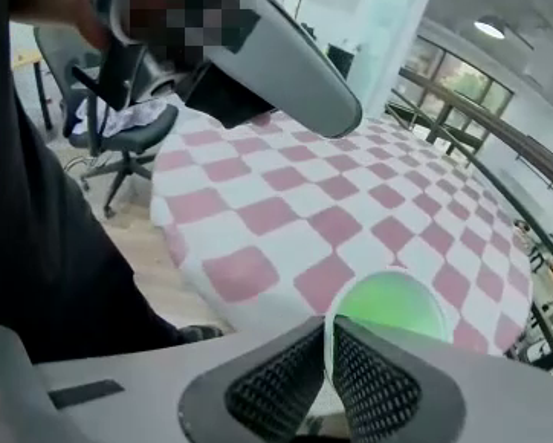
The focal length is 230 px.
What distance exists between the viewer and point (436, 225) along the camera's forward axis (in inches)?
16.28

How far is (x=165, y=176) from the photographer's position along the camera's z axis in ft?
1.31

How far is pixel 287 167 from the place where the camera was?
18.96 inches

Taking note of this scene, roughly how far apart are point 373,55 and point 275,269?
2.22 m

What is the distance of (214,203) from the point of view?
0.37 m

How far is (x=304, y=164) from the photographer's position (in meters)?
0.50

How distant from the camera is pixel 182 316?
3.168ft

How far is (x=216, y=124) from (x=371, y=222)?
45.2 centimetres

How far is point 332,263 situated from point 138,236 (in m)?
1.19

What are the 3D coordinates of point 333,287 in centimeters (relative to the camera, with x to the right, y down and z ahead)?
(7.4, 9.0, 29.5)

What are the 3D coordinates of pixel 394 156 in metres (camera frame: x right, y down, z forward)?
(0.356, -0.198, 0.617)

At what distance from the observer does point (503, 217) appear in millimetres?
481

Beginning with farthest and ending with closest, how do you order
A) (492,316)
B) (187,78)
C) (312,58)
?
(492,316)
(187,78)
(312,58)

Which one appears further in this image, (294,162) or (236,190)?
(294,162)

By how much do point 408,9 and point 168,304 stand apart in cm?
237.7

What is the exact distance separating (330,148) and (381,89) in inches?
60.64

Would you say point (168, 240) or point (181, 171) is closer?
point (168, 240)

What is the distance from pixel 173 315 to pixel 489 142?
7.26 meters

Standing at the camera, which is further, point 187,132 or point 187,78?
point 187,132

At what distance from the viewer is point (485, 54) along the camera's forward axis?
8.400 ft

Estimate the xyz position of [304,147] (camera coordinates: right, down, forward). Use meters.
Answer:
(0.066, -0.185, 0.555)

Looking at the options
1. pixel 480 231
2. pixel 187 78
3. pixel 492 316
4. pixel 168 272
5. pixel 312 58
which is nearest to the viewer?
pixel 312 58

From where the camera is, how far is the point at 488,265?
344 mm
